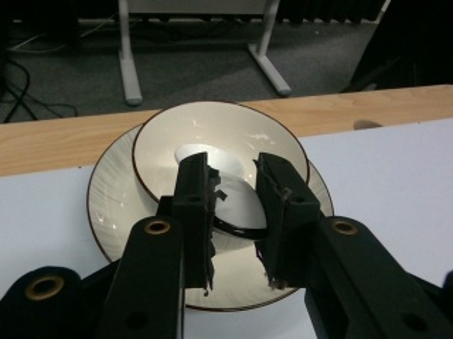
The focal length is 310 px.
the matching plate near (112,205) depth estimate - 21.8 cm
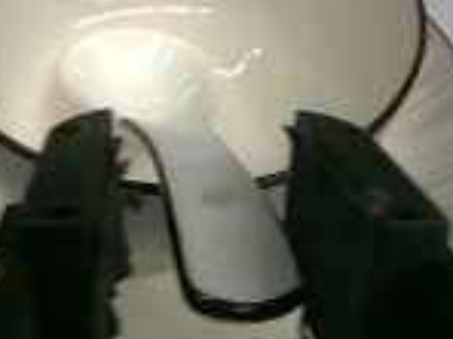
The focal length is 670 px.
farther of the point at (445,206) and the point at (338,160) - the point at (445,206)
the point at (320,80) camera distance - 17.9 cm
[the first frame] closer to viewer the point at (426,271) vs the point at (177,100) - the point at (426,271)
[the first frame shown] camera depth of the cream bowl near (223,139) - 24.3 cm
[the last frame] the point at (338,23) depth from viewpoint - 17.5 cm
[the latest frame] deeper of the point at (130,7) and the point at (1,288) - the point at (130,7)
